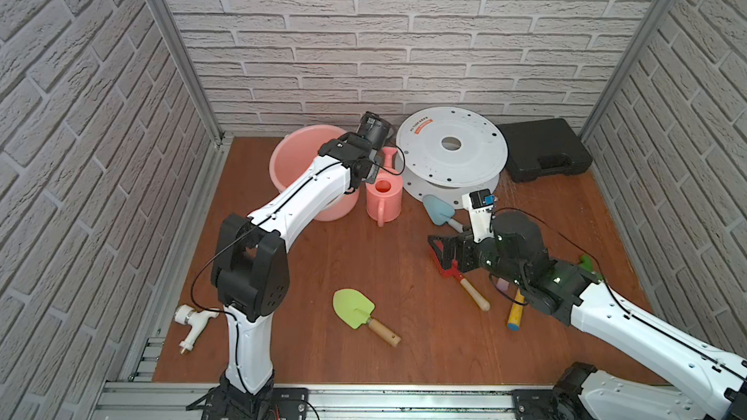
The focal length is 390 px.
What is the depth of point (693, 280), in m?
0.83
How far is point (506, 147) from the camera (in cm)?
107.5
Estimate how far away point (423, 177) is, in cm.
99.5
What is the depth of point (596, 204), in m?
1.08
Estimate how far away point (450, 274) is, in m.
0.94
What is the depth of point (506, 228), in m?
0.60
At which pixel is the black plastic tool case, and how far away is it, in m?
(539, 147), 1.110 m
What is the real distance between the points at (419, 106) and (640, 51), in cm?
59.1
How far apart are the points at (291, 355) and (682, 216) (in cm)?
91.4
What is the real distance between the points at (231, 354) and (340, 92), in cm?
75.2
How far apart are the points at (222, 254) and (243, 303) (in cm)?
7.2
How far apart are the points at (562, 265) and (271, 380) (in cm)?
52.4
